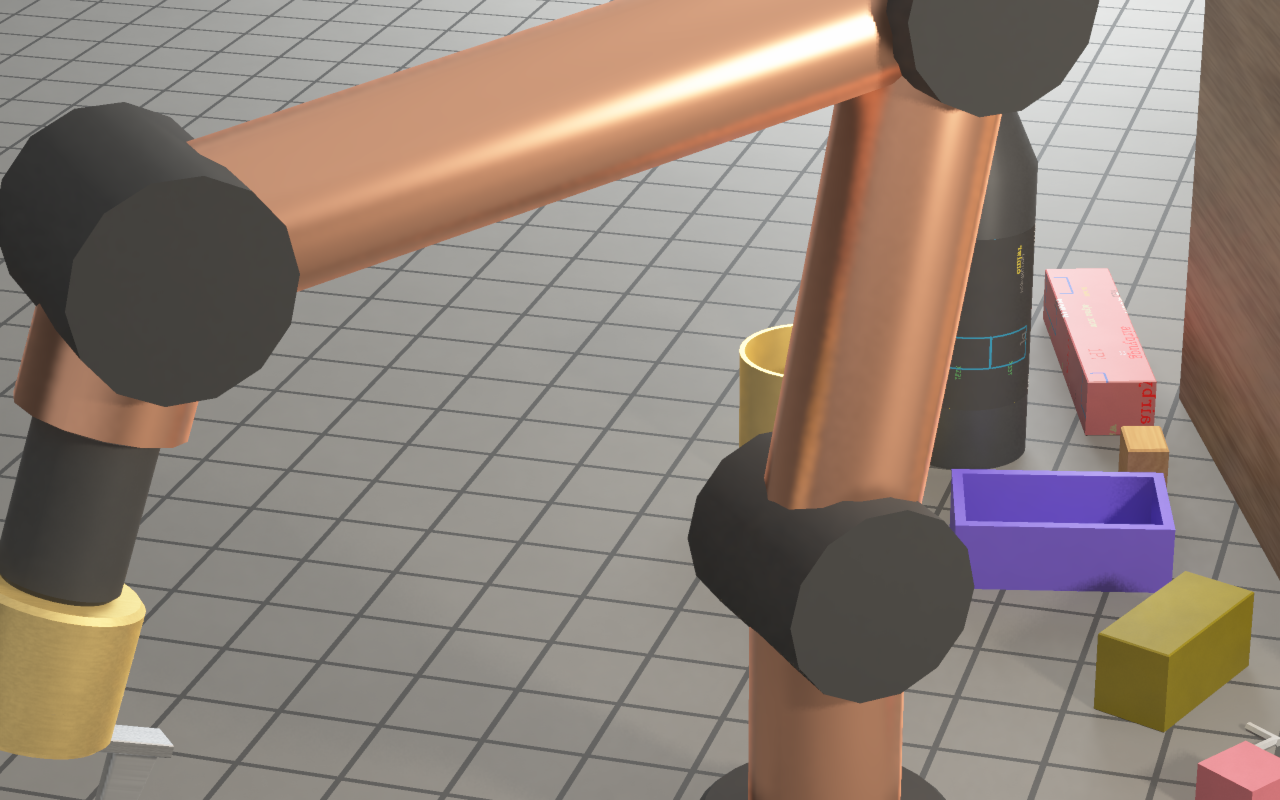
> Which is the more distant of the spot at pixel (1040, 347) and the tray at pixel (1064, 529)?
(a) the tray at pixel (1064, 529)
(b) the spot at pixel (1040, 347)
(b)
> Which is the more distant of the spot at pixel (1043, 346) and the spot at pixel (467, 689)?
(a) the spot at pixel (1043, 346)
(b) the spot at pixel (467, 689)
(a)
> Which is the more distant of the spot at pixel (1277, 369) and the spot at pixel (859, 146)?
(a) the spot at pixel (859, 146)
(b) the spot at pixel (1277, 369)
(b)
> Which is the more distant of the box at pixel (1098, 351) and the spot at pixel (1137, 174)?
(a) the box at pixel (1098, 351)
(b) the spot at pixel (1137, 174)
(b)
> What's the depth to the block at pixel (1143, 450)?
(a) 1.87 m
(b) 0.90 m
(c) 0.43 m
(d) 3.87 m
(a)
